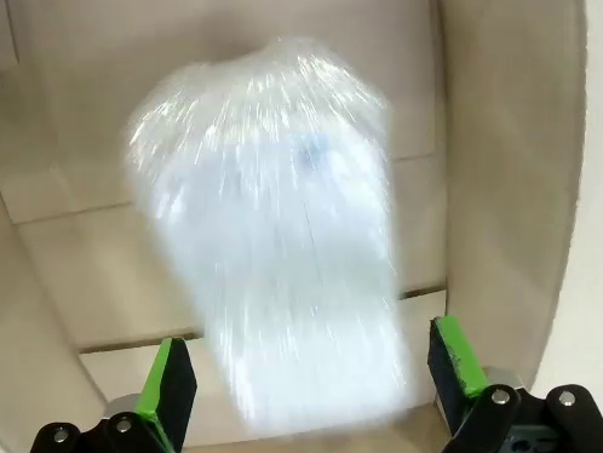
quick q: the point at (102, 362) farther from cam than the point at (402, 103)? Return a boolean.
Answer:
True
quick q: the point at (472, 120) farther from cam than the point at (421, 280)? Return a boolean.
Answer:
False
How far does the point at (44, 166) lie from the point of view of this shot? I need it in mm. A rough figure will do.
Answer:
202 millimeters.
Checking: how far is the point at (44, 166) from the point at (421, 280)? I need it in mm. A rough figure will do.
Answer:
229 millimeters.
